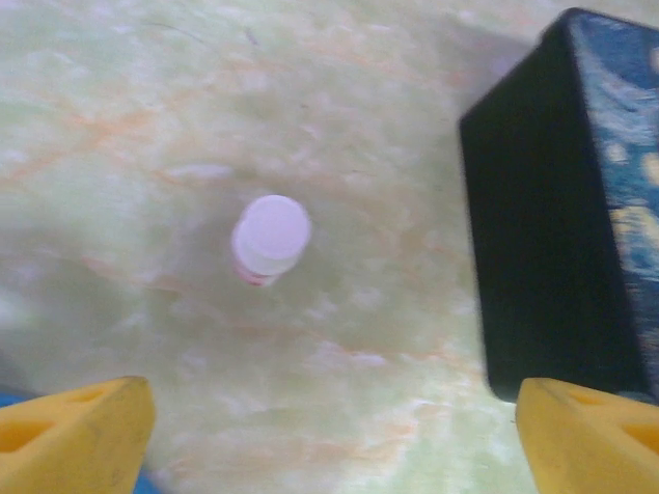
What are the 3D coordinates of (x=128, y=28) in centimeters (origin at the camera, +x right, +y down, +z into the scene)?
(-10.4, -11.3, 20.9)

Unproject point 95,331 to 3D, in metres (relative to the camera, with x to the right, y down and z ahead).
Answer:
(-0.098, 0.035, 0.169)

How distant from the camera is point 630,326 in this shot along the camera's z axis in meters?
0.145

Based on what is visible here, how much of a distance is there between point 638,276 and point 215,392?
17.4 centimetres

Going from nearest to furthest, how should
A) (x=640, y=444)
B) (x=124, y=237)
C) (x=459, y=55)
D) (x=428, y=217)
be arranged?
(x=640, y=444) → (x=124, y=237) → (x=428, y=217) → (x=459, y=55)

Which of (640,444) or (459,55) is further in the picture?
(459,55)

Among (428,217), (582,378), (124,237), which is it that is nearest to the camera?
(582,378)

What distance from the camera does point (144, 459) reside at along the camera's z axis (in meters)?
0.163

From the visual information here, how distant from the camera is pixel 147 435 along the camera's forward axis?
9.3 cm

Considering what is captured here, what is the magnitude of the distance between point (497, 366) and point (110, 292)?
0.188m

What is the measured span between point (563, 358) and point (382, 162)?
0.132 m

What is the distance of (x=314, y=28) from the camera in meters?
0.243

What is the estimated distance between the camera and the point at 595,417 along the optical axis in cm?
7.0

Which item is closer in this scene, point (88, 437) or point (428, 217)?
point (88, 437)

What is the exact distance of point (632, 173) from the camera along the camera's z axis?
164 mm

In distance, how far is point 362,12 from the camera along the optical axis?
0.845ft

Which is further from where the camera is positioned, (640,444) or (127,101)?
(127,101)

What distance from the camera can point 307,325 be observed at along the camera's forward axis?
0.196 m

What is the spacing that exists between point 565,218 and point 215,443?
177mm

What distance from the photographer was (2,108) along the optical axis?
181mm

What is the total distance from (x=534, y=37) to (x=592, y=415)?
0.313 m

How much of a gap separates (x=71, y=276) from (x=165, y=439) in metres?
0.079

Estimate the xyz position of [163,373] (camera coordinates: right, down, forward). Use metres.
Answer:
(-0.071, 0.054, 0.172)
